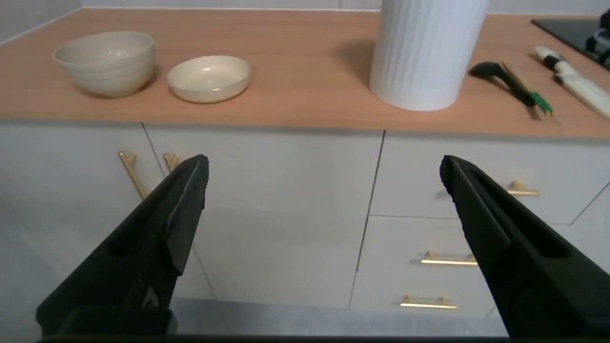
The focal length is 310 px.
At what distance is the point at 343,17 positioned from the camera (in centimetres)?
81.1

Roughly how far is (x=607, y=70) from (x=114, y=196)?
3.021 feet

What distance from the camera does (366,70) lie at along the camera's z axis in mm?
551

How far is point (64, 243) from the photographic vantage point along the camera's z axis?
702 mm

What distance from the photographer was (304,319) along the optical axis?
96.2 centimetres

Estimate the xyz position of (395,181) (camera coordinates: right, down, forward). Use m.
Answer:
(0.151, 0.018, 0.513)

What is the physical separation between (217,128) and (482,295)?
0.755m

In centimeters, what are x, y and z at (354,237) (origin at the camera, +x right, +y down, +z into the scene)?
(10.2, 13.5, 62.8)

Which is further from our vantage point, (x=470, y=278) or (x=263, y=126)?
(x=470, y=278)

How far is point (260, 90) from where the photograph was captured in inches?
18.93

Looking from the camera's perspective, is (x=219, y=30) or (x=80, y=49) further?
(x=219, y=30)

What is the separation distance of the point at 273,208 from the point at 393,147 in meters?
0.245

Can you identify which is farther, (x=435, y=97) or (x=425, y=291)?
(x=425, y=291)

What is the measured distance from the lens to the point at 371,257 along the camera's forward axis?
26.52 inches

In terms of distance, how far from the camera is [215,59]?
522mm

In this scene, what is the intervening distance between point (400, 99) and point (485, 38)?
382 mm

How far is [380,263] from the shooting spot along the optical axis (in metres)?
0.687

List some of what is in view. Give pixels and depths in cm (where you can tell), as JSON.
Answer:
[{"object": "white ribbed cylinder holder", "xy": [427, 48], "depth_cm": 38.4}, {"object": "shallow cream dish", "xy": [210, 77], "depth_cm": 51.5}, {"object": "white-handled utensil", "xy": [570, 74], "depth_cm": 50.7}, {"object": "green band", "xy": [540, 101]}, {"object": "cream deep bowl", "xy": [105, 61]}]
